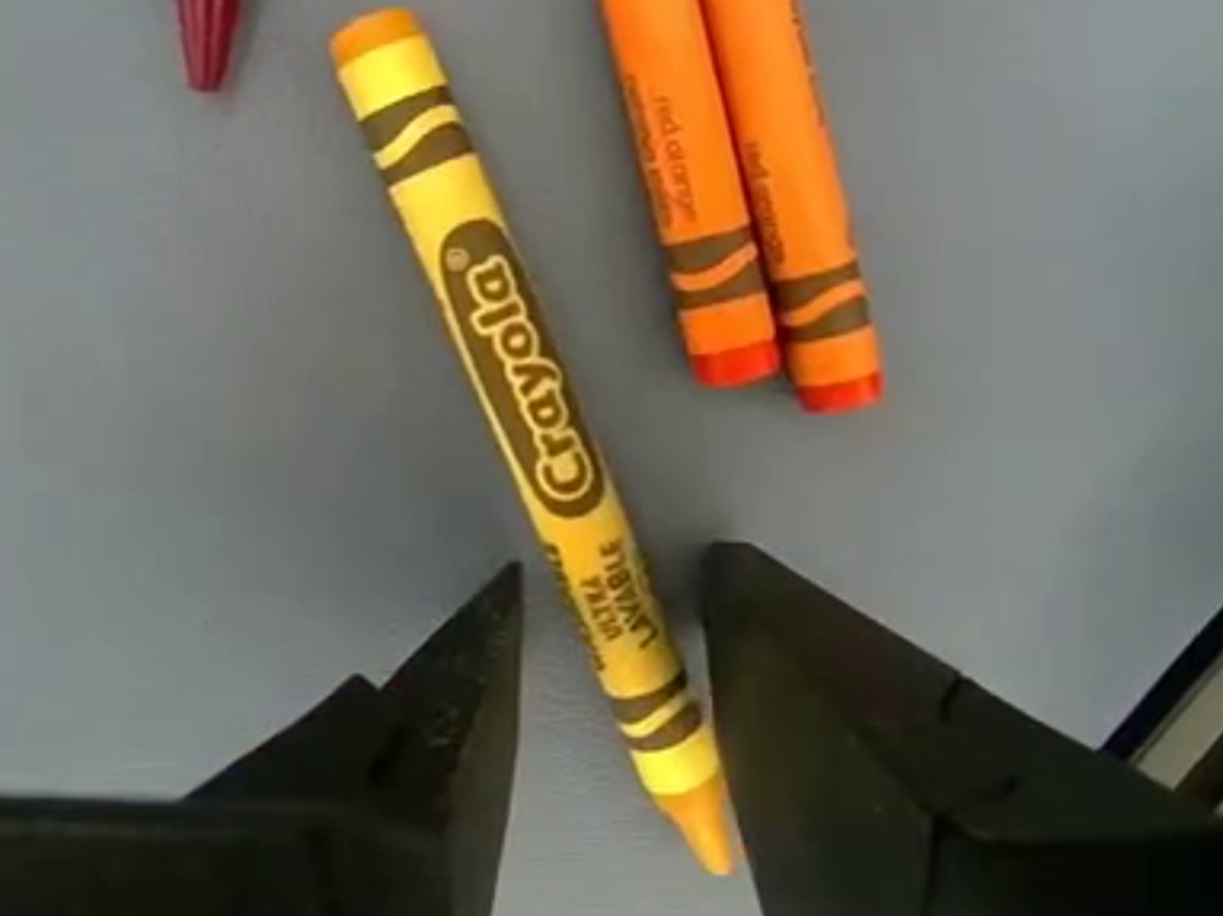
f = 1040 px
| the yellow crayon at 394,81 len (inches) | 4 |
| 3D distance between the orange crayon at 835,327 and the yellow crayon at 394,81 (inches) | 2 |
